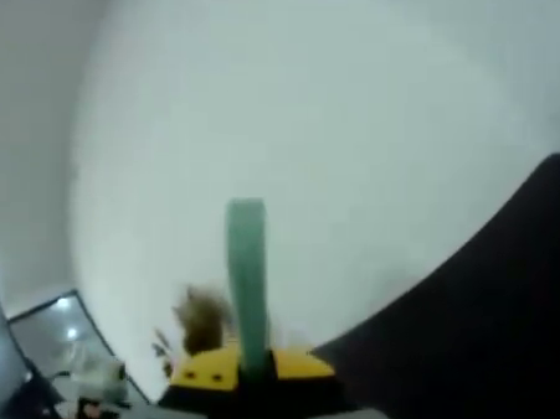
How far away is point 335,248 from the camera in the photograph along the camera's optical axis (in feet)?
1.748

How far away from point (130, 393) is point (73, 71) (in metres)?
2.757

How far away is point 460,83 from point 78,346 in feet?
2.248

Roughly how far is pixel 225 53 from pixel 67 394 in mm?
2963

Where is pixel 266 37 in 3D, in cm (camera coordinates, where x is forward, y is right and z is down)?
(48.6, -2.2, -38.1)

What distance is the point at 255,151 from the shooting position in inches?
22.63

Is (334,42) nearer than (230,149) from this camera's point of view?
Yes

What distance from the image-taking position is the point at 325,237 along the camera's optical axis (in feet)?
1.769

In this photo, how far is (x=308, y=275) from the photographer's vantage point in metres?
0.581

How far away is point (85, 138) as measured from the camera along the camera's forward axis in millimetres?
1082

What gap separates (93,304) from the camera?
1777 mm

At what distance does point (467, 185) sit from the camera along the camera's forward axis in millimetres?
372

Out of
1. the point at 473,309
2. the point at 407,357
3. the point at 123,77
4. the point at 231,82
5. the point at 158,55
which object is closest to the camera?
the point at 473,309

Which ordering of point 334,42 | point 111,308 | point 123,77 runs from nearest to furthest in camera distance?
point 334,42 → point 123,77 → point 111,308

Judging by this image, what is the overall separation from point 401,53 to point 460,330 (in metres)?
0.437

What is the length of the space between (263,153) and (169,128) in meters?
0.345

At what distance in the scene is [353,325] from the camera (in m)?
0.550

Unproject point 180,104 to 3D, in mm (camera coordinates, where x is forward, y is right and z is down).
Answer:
(660, -274, -302)

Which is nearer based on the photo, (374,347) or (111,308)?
(374,347)

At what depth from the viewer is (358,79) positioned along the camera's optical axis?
42.6 centimetres

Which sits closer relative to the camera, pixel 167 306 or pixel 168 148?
pixel 168 148

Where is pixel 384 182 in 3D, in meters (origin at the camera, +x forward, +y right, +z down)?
(0.453, 0.192, -0.050)

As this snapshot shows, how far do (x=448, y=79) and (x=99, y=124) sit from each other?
1290 mm
